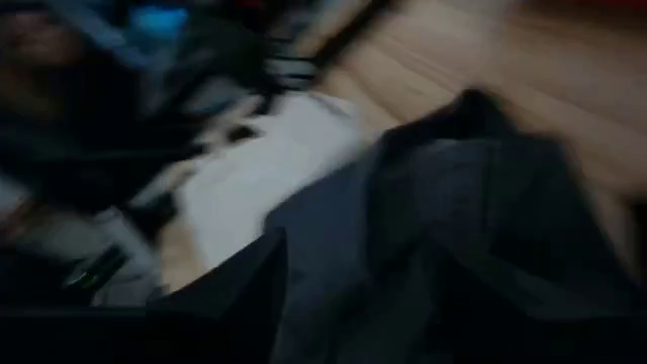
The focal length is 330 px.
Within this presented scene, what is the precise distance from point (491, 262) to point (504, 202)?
0.631 ft

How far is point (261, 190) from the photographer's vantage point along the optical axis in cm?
47.7

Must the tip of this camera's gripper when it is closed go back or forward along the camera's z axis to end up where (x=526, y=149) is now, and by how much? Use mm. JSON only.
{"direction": "forward", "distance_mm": 151}

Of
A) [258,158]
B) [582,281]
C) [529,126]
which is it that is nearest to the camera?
[582,281]

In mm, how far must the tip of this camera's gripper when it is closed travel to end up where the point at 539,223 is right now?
204

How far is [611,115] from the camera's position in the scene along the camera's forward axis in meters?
0.288

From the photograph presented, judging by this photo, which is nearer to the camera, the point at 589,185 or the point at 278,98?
the point at 589,185

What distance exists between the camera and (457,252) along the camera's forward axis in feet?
0.277

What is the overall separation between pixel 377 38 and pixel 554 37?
0.937 feet

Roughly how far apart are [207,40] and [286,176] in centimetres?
24.9

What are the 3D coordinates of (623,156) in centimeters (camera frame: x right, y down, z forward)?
(24.4, -2.2, 26.6)

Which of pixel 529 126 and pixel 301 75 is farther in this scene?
pixel 301 75

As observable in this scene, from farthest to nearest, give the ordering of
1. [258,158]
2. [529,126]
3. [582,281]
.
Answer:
[258,158], [529,126], [582,281]

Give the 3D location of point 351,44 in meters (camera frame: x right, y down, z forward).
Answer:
(0.051, -0.263, 0.622)

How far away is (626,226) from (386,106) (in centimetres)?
30.1

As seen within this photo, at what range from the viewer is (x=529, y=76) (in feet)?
1.177

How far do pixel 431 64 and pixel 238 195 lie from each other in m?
0.341

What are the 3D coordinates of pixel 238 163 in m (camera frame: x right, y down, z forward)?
(-0.143, -0.034, 0.547)

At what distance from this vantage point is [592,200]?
0.262 metres

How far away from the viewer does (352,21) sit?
66.4 cm

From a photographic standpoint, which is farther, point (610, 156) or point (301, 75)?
point (301, 75)

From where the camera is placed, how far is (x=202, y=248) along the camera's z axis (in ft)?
1.645

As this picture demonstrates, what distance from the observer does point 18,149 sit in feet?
1.661

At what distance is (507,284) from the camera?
67mm

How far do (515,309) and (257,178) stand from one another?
45.8 cm

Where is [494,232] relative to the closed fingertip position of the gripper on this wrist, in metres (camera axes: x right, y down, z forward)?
(0.114, 0.017, 0.129)

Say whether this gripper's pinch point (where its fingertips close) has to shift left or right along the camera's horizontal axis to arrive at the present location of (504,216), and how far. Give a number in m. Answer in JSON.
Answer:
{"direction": "right", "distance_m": 0.123}
